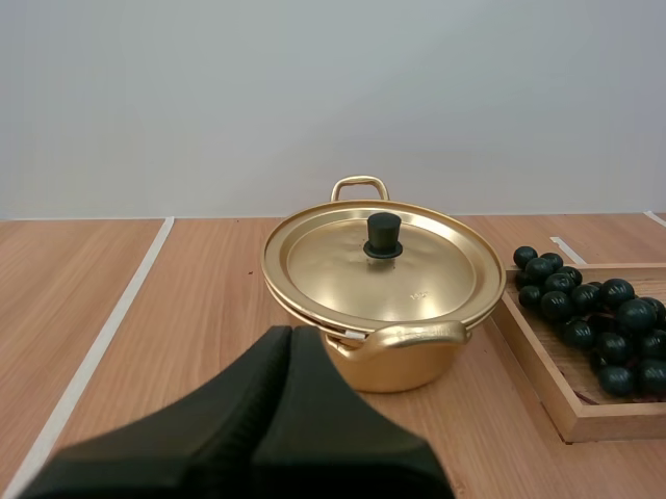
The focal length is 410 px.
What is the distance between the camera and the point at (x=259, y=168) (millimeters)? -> Roughly 467 mm from the viewpoint.
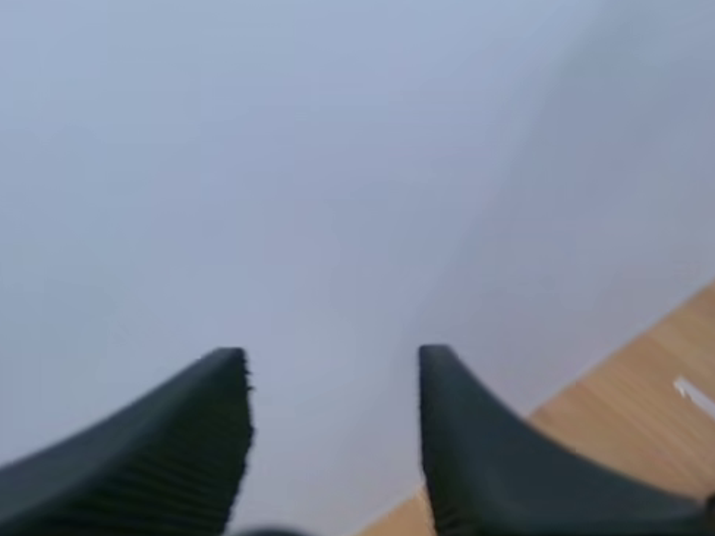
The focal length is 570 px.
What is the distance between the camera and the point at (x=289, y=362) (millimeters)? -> Roughly 378 mm from the viewpoint.
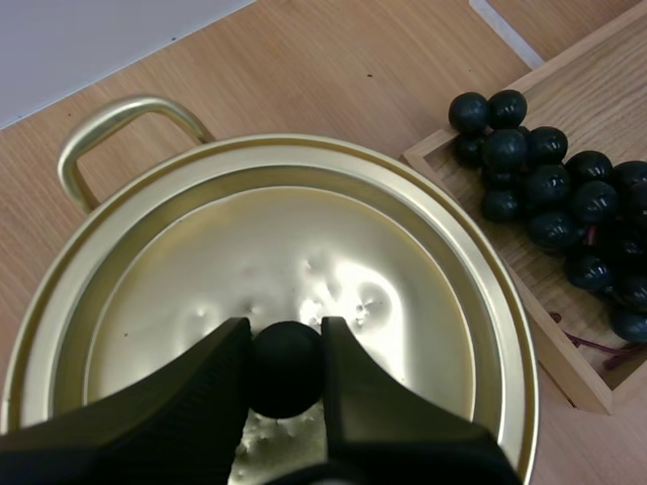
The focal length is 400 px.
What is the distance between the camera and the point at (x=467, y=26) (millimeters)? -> Roughly 265 mm from the viewpoint.
